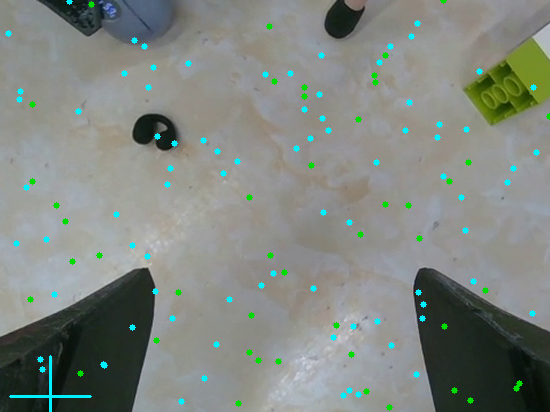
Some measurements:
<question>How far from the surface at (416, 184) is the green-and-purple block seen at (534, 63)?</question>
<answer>It's about 4.0 inches.</answer>
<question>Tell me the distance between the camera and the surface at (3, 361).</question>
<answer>3.2 inches, roughly.</answer>
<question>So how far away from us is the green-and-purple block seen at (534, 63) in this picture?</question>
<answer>10.2 inches.</answer>
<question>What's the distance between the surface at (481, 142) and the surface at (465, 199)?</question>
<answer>approx 1.6 inches</answer>
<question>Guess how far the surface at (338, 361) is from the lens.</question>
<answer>It's roughly 12.5 inches from the lens.</answer>
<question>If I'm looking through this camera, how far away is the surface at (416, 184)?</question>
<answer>Depth: 12.6 inches.</answer>
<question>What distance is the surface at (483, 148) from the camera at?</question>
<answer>About 12.6 inches from the camera.</answer>
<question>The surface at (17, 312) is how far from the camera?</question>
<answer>Around 12.6 inches.</answer>
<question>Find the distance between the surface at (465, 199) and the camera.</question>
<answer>About 12.6 inches from the camera.</answer>
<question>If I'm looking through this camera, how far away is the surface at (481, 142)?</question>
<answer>It's roughly 12.7 inches from the lens.</answer>
